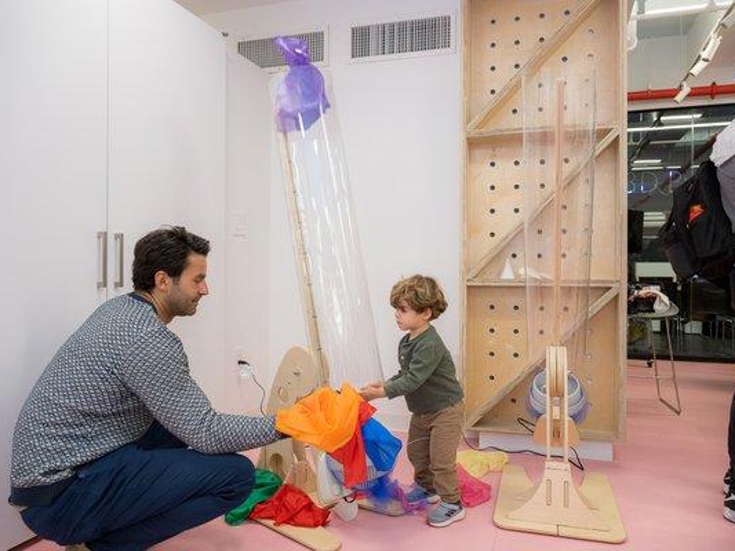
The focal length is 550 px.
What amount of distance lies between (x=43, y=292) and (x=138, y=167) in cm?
63

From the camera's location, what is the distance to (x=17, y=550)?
5.80ft

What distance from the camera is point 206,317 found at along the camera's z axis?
263 cm

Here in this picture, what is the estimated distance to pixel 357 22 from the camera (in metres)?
3.11

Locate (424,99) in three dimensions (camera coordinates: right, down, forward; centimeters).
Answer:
(31, -95, 296)

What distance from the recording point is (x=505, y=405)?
276 centimetres

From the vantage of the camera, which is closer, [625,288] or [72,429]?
[72,429]

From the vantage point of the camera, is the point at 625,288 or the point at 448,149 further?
the point at 448,149

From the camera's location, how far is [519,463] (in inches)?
98.5

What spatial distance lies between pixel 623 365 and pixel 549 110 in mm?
1190

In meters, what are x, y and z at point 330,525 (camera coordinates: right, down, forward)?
(-0.13, 0.88, 1.94)

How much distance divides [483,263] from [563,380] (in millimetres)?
877

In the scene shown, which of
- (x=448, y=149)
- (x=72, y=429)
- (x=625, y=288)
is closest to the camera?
(x=72, y=429)

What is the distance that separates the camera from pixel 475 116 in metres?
2.71

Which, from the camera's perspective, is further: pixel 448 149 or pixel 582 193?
pixel 448 149

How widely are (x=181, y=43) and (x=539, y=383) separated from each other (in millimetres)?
2132

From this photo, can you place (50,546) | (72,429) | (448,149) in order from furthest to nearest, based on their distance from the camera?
(448,149), (50,546), (72,429)

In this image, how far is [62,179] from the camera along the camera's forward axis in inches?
72.7

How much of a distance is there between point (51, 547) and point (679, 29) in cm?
540

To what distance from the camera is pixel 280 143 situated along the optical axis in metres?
2.04

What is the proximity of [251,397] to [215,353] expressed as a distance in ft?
1.64

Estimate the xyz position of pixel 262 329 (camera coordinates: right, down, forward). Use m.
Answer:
(-0.61, 0.32, 3.21)

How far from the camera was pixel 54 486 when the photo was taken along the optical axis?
1374 mm
